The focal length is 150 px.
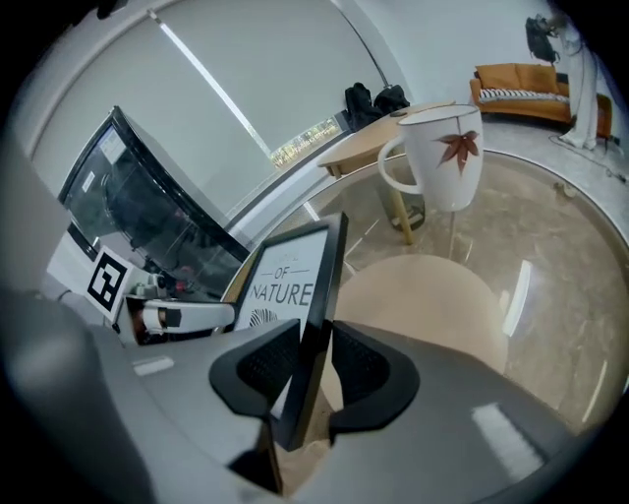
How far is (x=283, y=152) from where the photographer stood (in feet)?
3.382

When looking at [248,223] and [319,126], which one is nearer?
[248,223]

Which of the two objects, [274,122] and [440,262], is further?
[274,122]

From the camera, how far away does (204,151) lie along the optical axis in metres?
0.728

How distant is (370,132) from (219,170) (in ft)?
3.130

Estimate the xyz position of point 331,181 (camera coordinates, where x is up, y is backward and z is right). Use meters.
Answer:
(0.509, -1.056, 0.111)

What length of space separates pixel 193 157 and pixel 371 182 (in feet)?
3.600

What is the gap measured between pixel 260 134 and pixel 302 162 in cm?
41.0

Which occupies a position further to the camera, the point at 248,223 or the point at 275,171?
the point at 275,171

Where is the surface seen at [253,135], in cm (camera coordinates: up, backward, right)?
(79.3, -83.7, -44.4)

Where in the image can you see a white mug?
[442, 158]

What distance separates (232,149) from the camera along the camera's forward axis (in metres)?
0.812

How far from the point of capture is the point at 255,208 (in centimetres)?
106.4

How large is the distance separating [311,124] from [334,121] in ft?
1.250

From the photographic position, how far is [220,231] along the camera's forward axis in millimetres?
395

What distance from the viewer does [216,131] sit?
0.712 metres

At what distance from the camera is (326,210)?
368mm

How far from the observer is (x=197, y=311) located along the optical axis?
0.411 ft
